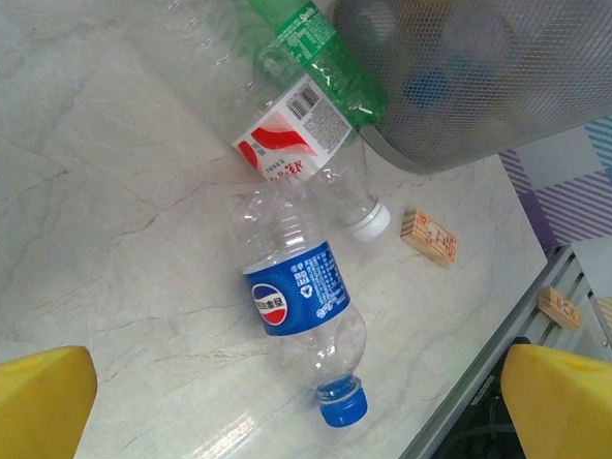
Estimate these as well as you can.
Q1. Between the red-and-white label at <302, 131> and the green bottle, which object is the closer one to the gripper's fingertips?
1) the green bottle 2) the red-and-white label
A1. 2

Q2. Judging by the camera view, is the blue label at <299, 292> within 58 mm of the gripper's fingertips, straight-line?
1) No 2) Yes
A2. 1

